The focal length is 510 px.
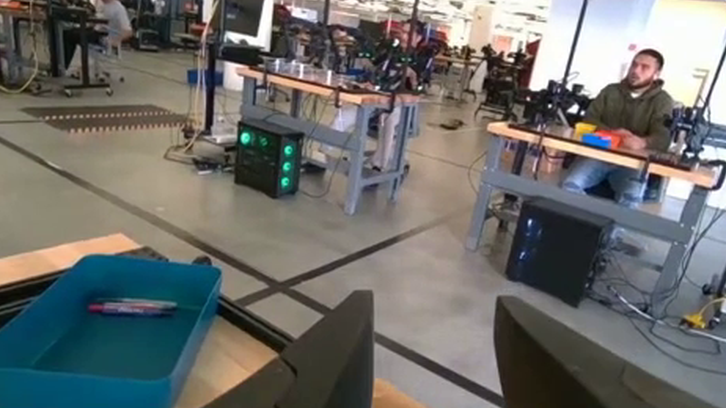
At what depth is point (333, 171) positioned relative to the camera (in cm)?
414.1

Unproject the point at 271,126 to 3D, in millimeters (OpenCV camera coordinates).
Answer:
(-654, -553, 3688)

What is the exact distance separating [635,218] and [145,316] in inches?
109.37

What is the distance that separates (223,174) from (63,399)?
364.5cm

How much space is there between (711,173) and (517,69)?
294.1cm

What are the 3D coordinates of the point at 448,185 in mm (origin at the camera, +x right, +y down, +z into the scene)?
(791, -164, 4664)

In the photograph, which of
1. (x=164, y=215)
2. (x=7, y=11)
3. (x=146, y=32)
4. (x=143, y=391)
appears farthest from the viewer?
(x=146, y=32)

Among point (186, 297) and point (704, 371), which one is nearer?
point (186, 297)

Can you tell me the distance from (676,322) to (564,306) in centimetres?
66.3

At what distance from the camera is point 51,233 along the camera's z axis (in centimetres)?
270.1

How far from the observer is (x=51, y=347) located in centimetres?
60.4

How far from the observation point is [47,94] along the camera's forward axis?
5.42 m

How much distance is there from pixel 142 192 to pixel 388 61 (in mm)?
1935

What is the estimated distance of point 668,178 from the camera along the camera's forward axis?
2677 millimetres

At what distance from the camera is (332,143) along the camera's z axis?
3.65 meters

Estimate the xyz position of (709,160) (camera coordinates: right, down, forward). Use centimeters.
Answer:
(199.9, -25.0, 284.1)

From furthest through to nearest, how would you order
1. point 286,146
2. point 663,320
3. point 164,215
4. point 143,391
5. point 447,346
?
point 286,146 > point 164,215 > point 663,320 > point 447,346 > point 143,391

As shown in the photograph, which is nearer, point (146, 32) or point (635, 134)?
point (635, 134)

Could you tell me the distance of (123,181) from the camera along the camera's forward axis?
3.57 meters

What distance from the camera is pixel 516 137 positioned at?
3041 mm

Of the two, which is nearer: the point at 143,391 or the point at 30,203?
the point at 143,391

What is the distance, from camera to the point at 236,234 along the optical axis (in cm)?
303.6

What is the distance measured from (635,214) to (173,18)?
207.49 inches
